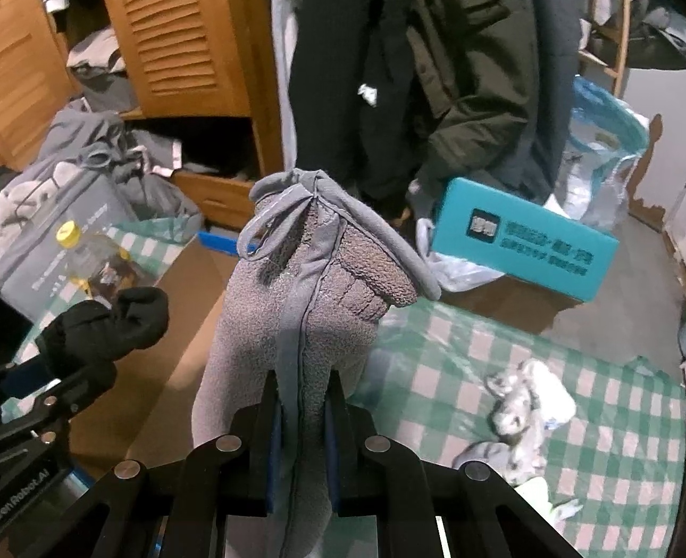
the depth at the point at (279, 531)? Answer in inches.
4.1 in.
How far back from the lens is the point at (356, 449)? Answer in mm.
75 mm.
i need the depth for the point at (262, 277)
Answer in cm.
12.0 cm.
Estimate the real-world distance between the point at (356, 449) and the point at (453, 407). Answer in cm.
31.7 cm.
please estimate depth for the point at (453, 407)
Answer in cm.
34.6 cm.
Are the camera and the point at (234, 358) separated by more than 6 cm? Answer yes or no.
Yes.
